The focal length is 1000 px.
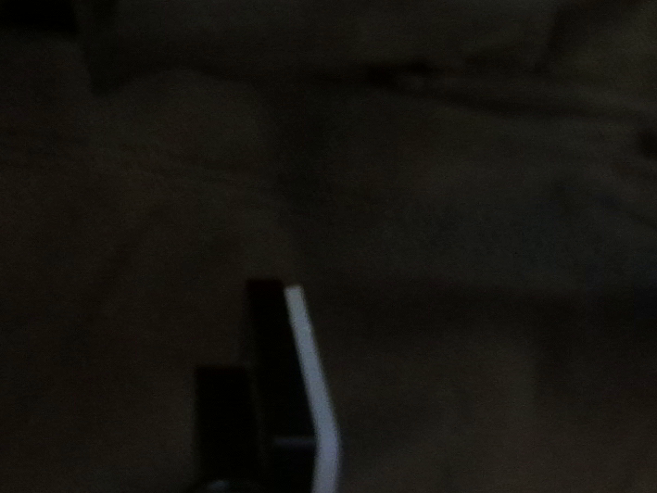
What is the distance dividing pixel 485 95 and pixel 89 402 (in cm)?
9.2

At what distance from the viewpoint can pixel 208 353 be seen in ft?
0.609

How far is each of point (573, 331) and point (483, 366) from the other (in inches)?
0.68

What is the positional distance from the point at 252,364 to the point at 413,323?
0.231ft

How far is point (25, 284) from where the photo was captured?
188 millimetres

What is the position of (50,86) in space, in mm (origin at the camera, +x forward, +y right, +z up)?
(190, -53, 31)

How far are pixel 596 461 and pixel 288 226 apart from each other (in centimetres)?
7.5

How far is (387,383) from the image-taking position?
0.619 ft

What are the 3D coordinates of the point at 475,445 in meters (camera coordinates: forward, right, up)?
(0.194, 0.027, -0.038)

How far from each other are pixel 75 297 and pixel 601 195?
3.84 inches

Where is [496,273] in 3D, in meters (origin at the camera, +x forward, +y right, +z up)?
(0.189, 0.030, -0.005)

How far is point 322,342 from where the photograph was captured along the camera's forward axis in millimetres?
187

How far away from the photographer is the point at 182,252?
0.612 ft

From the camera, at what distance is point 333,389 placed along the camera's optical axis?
7.40 inches

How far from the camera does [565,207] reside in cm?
18.9

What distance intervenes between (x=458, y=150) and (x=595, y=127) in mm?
24

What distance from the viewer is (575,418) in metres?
0.196

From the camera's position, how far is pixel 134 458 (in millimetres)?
186
